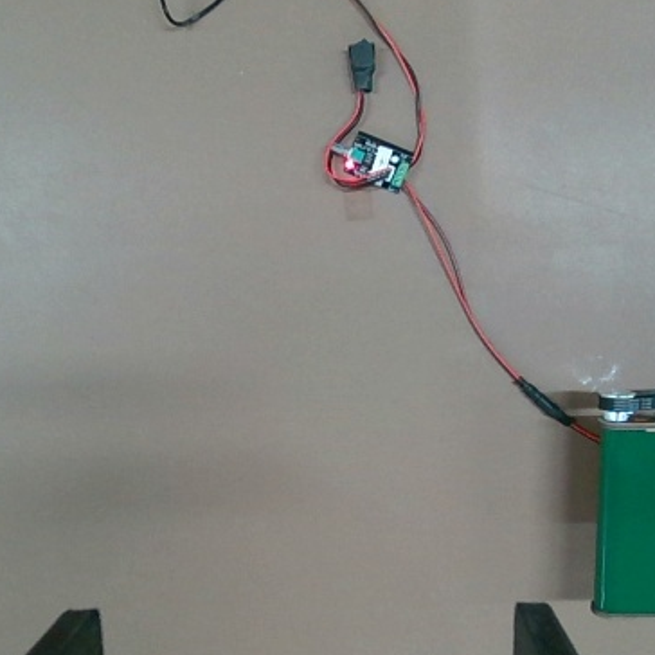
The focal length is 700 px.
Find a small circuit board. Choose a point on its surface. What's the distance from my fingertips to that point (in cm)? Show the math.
Where the fingertips would meet: pixel (312, 622), depth ≈ 16.4 cm
Small circuit board: pixel (373, 153), depth ≈ 56.4 cm
Ahead = object depth − fingertip depth = 56.4 − 16.4 = 40.0 cm
Right of the fingertips ≈ 2.4 cm
Down from the fingertips ≈ -22.8 cm
Total distance = √(ahead² + right² + down²) = √(40.0² + 2.4² + (-22.8)²) = 46.1 cm
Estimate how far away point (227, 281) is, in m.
0.587
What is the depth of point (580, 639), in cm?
62.7
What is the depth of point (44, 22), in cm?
56.0
